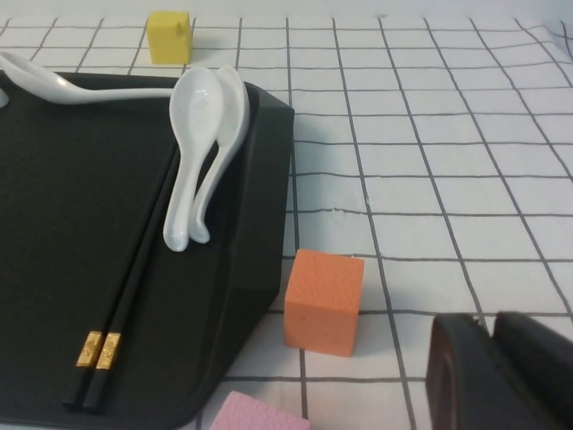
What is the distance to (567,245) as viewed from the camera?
32.2cm

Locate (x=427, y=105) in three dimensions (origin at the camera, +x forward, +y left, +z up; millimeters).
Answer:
(435, -110, 86)

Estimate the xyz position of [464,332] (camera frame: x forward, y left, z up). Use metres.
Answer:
(0.104, -0.033, -0.022)

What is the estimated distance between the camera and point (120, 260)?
11.78 inches

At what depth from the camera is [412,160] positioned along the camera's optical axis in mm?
379

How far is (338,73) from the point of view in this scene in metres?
0.47

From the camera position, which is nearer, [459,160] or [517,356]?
[517,356]

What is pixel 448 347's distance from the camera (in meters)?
0.10

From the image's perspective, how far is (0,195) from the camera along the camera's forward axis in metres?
0.34

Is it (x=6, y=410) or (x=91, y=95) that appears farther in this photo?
(x=91, y=95)

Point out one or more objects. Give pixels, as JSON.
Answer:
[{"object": "pink cube", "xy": [258, 414]}]

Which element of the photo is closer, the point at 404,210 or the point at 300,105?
the point at 404,210

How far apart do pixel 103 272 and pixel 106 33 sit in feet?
1.04

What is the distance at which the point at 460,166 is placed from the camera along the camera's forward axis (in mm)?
376

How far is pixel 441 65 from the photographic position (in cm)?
48.2

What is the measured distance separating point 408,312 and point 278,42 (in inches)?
12.68

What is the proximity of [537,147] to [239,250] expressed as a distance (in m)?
0.24

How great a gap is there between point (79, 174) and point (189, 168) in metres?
0.08
